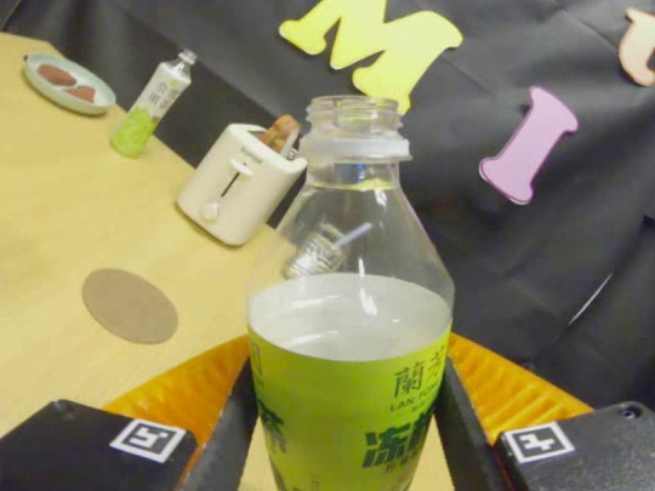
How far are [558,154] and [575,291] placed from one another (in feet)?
1.351

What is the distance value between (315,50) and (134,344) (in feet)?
2.422

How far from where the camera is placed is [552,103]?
2.496 feet

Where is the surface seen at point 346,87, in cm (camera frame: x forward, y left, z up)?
(76.9, -3.7, 38.2)

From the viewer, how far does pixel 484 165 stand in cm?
80.9

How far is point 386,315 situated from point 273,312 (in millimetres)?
29

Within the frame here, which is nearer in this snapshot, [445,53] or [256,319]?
[256,319]

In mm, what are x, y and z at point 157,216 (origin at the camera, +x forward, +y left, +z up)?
(544, 254, 41)

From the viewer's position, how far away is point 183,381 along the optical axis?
108 millimetres

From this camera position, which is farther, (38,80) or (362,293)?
(38,80)

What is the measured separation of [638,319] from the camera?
676 millimetres

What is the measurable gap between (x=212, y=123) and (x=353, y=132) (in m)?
0.781

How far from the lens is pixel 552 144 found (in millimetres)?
789

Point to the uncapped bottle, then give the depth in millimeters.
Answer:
(348,318), 95 millimeters

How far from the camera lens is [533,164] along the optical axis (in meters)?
0.804

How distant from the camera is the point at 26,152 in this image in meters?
0.387

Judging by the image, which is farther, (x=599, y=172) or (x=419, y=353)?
(x=599, y=172)

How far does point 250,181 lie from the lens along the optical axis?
0.545 metres
